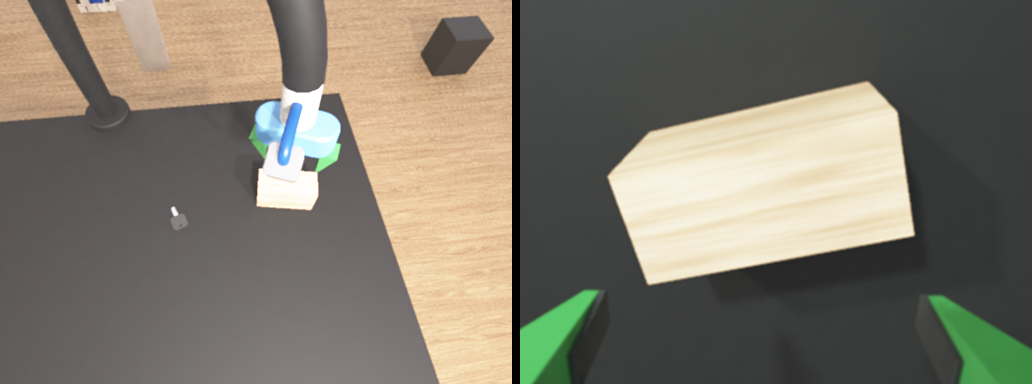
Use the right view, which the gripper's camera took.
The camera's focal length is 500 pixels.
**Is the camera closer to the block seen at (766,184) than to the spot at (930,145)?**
Yes.

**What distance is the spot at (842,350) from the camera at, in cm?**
27.5 cm.

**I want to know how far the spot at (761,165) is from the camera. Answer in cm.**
17.2 cm.

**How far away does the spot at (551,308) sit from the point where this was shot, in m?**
0.268 m.

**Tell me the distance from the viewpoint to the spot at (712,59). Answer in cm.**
21.8 cm.

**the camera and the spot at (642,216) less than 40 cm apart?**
Yes.

